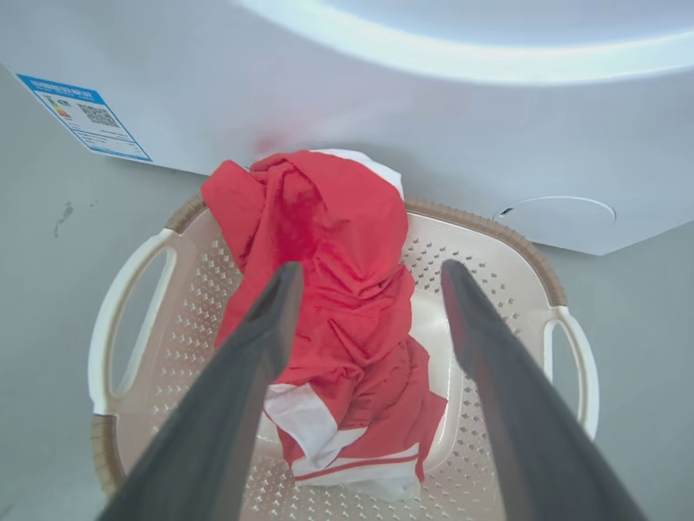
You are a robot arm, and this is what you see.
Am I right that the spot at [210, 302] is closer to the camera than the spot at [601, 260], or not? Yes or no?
Yes
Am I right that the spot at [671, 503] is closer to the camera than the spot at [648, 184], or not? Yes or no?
No
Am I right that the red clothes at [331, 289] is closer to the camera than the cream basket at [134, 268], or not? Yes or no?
No
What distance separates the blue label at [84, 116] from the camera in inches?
13.6 inches
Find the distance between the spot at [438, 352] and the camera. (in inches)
15.4 inches
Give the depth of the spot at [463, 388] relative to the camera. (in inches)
14.3 inches
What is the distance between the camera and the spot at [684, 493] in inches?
14.2 inches
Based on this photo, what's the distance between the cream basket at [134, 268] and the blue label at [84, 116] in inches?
8.7 inches
